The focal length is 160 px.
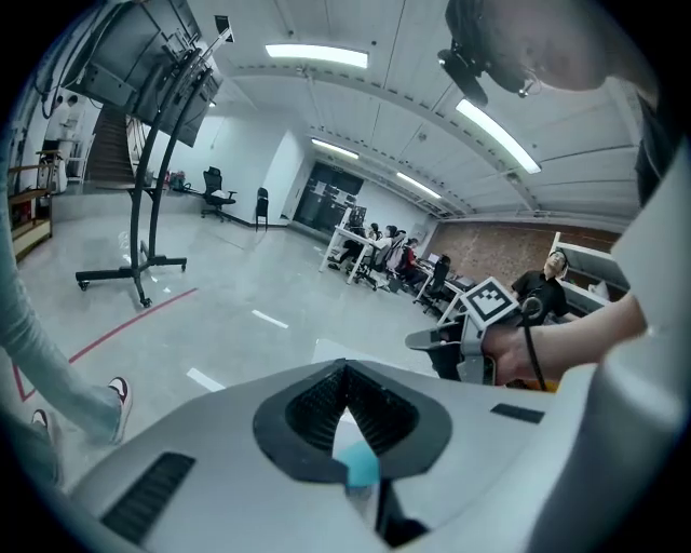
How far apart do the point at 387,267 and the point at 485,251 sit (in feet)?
7.453

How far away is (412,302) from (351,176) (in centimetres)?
400.5

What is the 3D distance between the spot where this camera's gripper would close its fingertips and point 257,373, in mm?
839

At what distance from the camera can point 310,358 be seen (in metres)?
0.954

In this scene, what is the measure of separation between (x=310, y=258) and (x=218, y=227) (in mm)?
1766

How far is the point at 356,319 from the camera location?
1.677 m

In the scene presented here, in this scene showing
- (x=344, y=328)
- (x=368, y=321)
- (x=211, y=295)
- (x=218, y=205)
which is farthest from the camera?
(x=218, y=205)

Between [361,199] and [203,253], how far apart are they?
440.2 cm

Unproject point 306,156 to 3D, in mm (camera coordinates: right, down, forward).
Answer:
(-1027, -3591, 3991)

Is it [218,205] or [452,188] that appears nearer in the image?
[218,205]

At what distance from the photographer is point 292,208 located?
493.1cm

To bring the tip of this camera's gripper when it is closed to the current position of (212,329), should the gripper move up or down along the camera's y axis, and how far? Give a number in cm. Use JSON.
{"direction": "down", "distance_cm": 23.2}

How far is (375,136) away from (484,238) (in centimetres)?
323.3

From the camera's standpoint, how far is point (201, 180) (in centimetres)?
287.0

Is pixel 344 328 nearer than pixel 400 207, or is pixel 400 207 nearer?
pixel 344 328

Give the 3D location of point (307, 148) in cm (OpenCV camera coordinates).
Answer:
(-97.1, -371.4, 381.0)

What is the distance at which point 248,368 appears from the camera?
27.52 inches

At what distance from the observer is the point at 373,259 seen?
271.7cm

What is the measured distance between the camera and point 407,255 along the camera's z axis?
3.883 metres

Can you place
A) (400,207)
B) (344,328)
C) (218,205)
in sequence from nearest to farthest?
1. (344,328)
2. (218,205)
3. (400,207)

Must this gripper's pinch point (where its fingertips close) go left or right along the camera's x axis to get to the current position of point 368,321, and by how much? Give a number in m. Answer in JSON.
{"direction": "right", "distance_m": 0.285}

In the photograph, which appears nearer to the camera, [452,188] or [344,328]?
[344,328]

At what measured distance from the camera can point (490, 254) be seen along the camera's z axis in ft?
8.631

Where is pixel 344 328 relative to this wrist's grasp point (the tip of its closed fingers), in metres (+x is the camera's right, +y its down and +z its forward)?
(0.020, 0.378, 1.307)

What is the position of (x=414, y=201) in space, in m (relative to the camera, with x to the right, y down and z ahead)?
(2.216, -2.429, 4.493)

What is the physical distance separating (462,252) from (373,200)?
293.0 centimetres

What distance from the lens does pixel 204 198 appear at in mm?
2486
